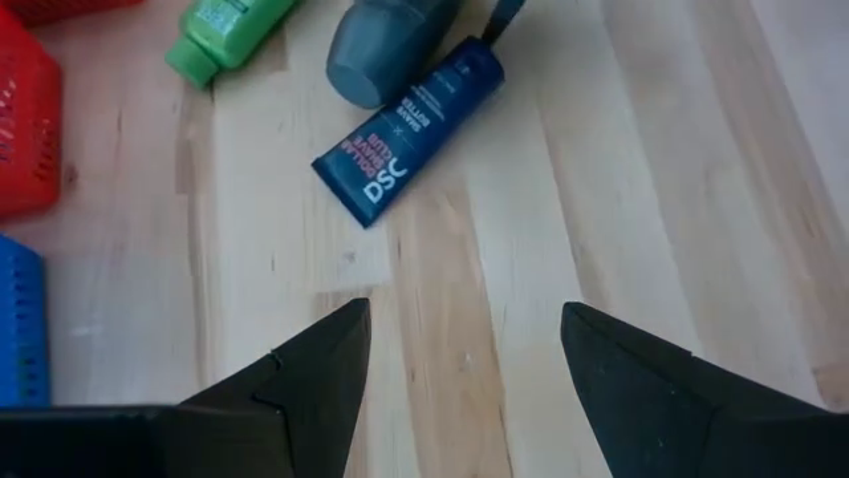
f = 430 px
On the wrist cam picture, the tube seen at x=411, y=133 is away from where the fingers aim, vertically, by 3.4 centimeters up.
With respect to the fingers, the tube seen at x=411, y=133 is located on the left.
In the gripper's forward direction, the gap from the tips to the tube seen at x=411, y=133 measures 11.9 centimeters.
